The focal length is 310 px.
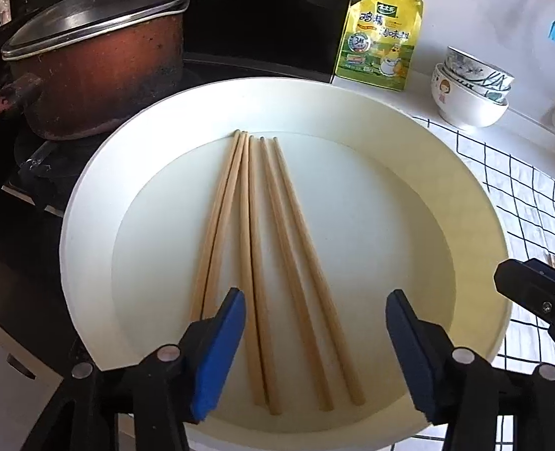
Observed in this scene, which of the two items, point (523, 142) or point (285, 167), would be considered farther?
point (523, 142)

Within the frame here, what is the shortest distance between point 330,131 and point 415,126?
0.084 meters

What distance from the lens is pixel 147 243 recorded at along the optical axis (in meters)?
0.206

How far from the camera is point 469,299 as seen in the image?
0.179 m

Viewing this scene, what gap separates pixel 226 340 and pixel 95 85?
0.210 meters

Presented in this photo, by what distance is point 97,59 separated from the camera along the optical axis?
6.85 inches

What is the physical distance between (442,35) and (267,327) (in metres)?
0.523

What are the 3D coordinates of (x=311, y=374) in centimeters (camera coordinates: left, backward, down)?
(-1.7, -15.9, 8.5)

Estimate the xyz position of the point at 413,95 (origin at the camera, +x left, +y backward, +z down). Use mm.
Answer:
(-231, -463, -227)

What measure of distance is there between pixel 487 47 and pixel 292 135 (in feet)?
1.374

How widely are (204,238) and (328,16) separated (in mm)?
372

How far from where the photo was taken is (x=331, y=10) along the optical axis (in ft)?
1.193

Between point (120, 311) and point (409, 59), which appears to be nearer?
point (120, 311)

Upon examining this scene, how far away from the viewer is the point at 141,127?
214mm

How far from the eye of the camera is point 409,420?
0.351 ft

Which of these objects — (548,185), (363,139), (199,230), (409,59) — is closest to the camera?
(199,230)

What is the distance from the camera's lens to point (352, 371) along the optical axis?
0.158 m

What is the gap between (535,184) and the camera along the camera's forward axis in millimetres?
334

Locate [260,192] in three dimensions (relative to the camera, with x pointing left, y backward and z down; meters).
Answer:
(0.014, -0.243, -0.026)

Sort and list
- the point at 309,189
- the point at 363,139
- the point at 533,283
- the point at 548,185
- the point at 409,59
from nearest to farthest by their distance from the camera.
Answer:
the point at 533,283 → the point at 309,189 → the point at 363,139 → the point at 548,185 → the point at 409,59

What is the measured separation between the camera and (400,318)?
0.304 feet

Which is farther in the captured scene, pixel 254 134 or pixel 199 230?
pixel 254 134

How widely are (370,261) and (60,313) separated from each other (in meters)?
0.241
